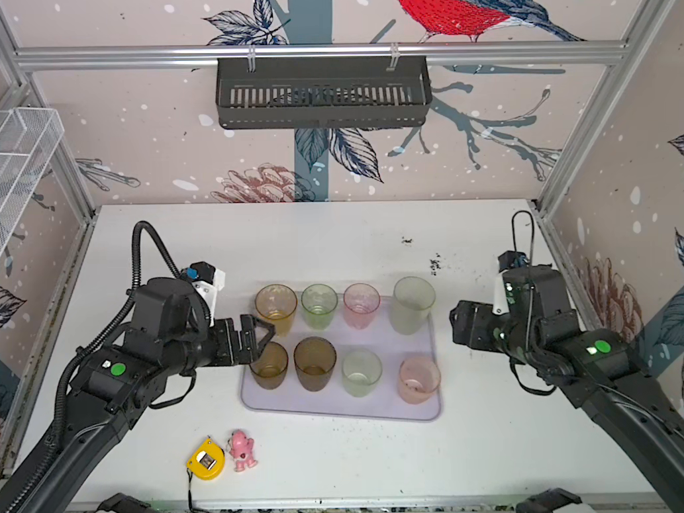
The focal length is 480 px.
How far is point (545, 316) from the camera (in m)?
0.562
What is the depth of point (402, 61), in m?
0.930
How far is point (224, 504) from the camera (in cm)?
81.6
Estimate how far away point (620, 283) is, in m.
0.979
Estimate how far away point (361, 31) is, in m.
0.943
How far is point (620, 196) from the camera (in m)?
0.979
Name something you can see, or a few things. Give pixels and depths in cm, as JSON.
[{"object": "green clear glass", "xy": [319, 302], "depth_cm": 100.2}, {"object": "pale green frosted glass", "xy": [413, 297], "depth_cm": 93.1}, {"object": "pink clear glass", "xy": [362, 302], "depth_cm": 101.9}, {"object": "yellow tape measure", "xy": [206, 460], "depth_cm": 81.6}, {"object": "pink toy figure", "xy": [240, 445], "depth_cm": 83.0}]
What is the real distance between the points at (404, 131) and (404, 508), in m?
0.776
